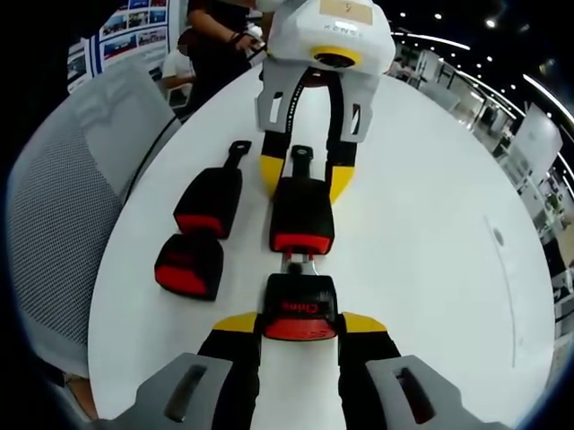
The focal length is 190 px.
**Depth to the spot at pixel 328,316, please. (Unit: centimetres) Reply in plain English.**
The camera is separated from the spot at pixel 328,316 by 10.9 cm.

**Give me the direct distance from the spot at pixel 382,187 to the spot at pixel 133,254. (Unit: centimetres) Reply in plain English.**
In the real scene, the spot at pixel 382,187 and the spot at pixel 133,254 are separated by 30.6 cm, point to point.

**Calculate the distance from the spot at pixel 363,102 to the spot at pixel 328,316. (Unit: centimetres) Reply in plain English.**
The actual distance between the spot at pixel 363,102 and the spot at pixel 328,316 is close to 16.8 cm.

